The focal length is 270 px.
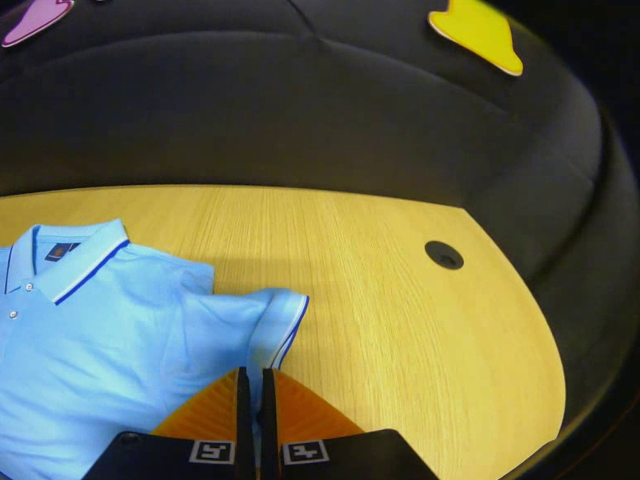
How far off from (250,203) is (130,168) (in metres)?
0.189

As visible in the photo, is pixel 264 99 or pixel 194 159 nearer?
pixel 264 99

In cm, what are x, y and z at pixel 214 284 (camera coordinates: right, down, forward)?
(-8.9, 4.4, 20.9)

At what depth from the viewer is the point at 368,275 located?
254mm

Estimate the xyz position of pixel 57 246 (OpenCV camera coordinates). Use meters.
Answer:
(-0.298, 0.003, 0.191)

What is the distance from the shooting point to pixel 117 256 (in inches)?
8.19

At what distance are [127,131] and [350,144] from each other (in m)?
0.285

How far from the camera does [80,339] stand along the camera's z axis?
115 millimetres

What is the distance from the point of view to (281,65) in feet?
0.731

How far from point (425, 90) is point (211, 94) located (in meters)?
0.255

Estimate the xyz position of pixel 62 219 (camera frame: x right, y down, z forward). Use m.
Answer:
(-0.339, -0.041, 0.225)

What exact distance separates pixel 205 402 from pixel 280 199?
0.942 ft

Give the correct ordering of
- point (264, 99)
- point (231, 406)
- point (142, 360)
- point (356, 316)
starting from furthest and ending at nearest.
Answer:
point (264, 99), point (356, 316), point (142, 360), point (231, 406)

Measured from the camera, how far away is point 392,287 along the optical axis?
248 mm

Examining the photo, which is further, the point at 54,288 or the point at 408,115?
the point at 408,115

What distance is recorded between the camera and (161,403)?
109mm

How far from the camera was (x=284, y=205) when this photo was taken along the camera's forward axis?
324 mm

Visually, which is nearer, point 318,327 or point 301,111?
point 318,327

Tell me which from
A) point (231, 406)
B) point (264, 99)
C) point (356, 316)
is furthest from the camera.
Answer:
point (264, 99)

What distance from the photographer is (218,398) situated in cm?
8.6

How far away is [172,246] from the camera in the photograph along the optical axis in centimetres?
23.4

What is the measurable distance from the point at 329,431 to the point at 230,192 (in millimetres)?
320

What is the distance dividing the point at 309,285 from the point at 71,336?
0.674 ft
